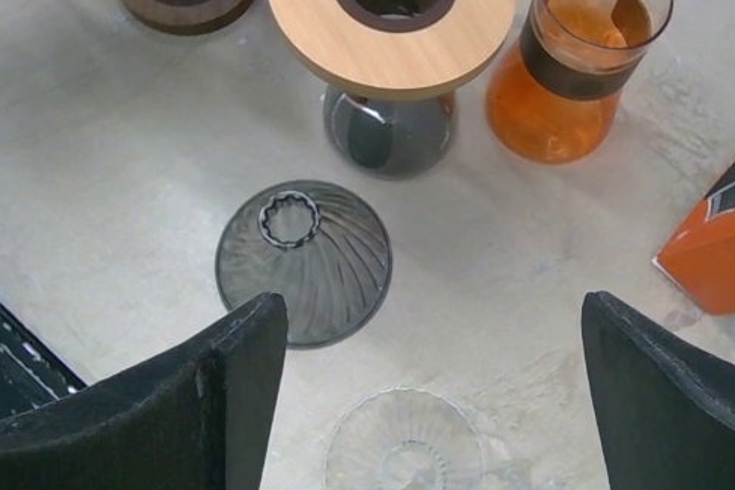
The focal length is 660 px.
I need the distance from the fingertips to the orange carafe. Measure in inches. 11.8 inches
